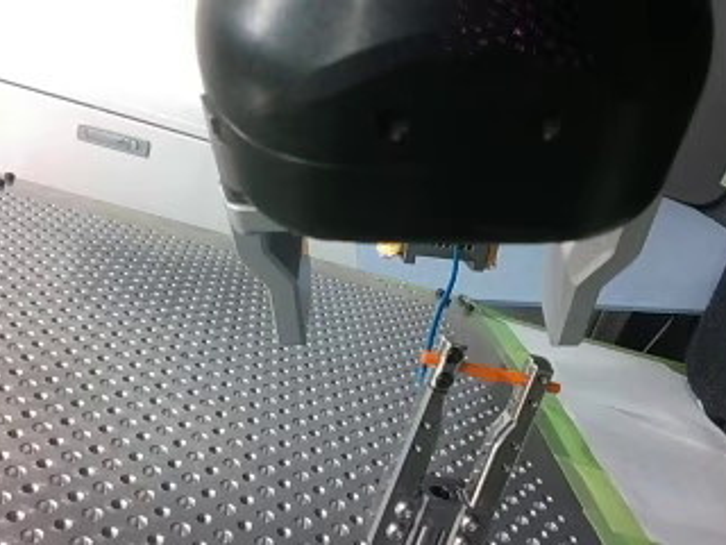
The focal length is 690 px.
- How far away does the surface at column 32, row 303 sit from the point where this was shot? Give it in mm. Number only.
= 498
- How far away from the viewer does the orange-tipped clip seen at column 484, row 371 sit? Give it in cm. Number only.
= 17.6
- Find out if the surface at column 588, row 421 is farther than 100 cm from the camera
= no
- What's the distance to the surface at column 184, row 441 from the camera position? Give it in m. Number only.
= 0.391
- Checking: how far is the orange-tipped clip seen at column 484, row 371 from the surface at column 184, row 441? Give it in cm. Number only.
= 26.3
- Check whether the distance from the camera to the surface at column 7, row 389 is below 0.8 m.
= yes
